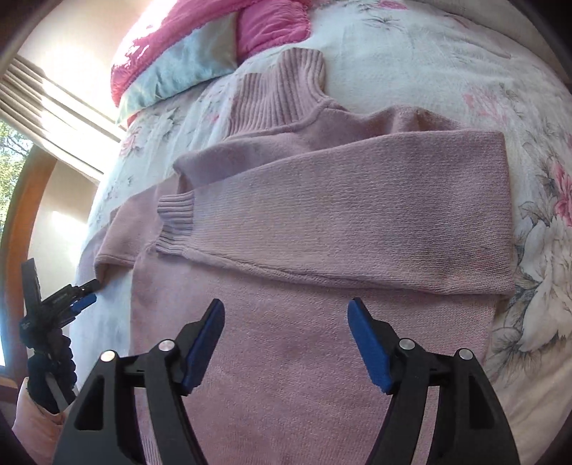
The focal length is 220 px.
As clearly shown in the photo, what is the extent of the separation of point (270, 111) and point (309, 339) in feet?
0.855

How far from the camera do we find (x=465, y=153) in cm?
12.9

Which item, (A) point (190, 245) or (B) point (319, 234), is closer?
(B) point (319, 234)

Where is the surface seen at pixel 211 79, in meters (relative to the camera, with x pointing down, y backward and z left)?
(-0.382, -0.384, 0.174)

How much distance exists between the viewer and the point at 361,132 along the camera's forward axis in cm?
18.2

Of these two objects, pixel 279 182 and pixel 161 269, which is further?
pixel 161 269

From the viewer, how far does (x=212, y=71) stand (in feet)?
1.147

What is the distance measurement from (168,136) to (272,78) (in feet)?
0.865

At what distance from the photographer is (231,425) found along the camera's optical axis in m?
0.167

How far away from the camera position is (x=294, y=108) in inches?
8.96

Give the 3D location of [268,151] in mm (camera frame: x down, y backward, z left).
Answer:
(-102, -227, 19)

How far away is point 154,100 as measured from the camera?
0.418 meters

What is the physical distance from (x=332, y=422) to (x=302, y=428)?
0.029 metres

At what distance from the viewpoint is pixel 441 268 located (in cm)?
13.8

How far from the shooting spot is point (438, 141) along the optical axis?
0.139 metres

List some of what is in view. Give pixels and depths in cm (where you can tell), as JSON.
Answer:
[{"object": "pink knitted sweater", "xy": [321, 322], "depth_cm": 16.9}, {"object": "pillows", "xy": [179, 61]}]

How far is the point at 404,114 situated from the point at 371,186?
8.2 cm

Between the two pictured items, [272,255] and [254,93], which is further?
[254,93]
